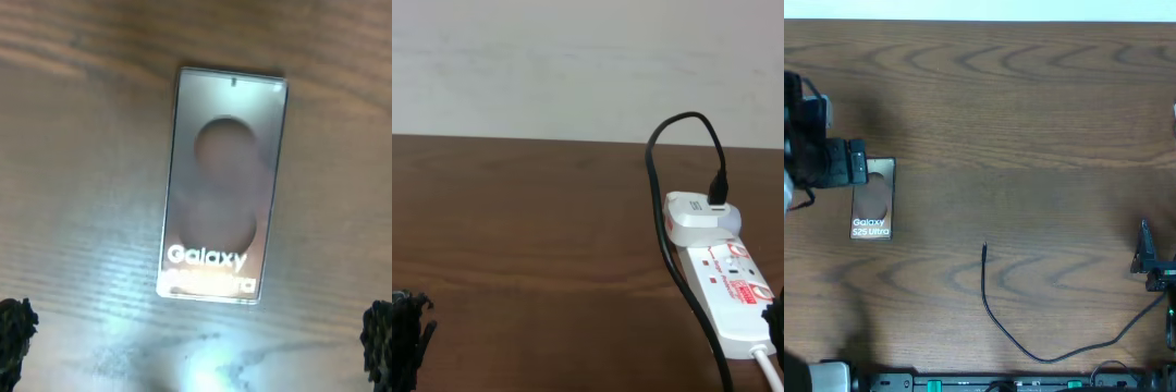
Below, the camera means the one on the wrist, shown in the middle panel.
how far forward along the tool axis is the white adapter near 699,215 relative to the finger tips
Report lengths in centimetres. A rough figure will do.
22 cm.

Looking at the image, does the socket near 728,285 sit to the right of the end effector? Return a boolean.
True

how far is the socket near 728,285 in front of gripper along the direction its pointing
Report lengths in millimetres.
169 mm.

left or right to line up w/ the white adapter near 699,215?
Right.

